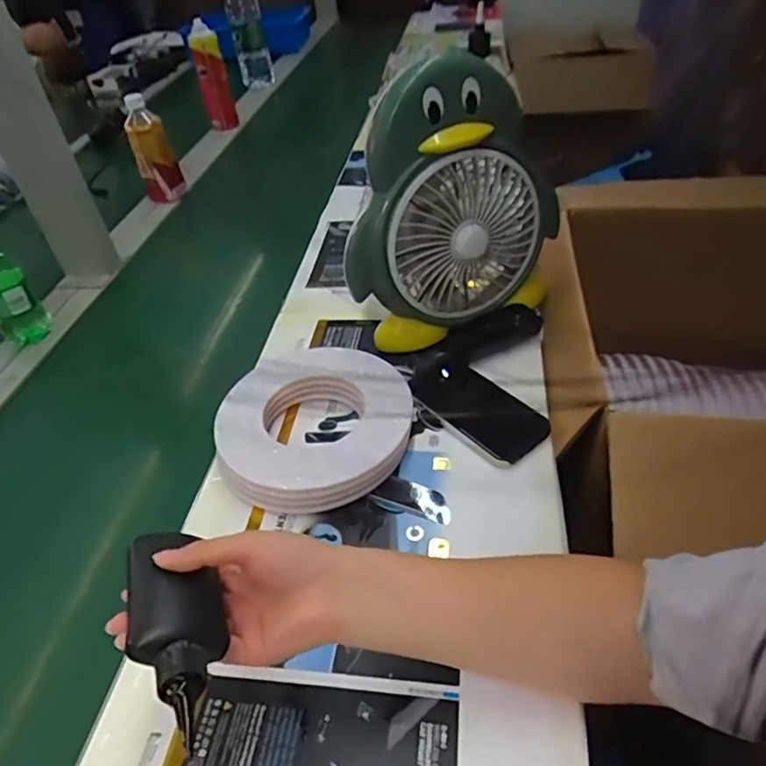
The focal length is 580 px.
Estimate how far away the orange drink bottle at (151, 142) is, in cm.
106.8
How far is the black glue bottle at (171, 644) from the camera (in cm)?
33.3
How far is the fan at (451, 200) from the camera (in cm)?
64.1
